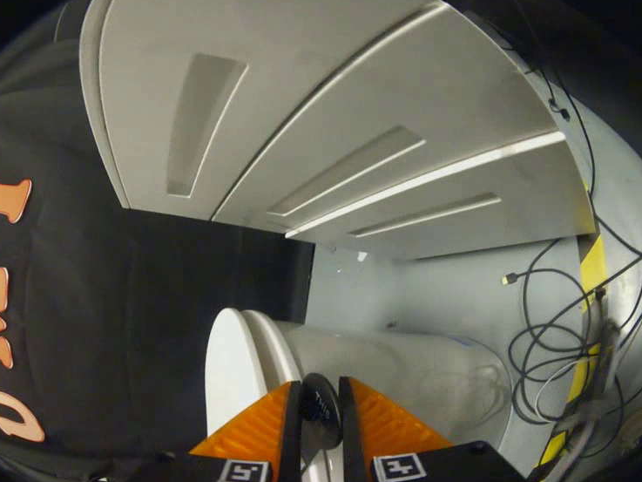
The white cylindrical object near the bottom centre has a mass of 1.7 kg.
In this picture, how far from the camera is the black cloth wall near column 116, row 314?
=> Depth: 63.5 centimetres.
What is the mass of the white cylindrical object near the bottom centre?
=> Its mass is 1.7 kg.
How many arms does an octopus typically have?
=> Eight arms
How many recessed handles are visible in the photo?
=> Three
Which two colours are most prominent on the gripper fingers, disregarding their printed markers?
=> Orange and black
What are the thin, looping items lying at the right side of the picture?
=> They are cables.
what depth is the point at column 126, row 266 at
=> About 66.5 centimetres.
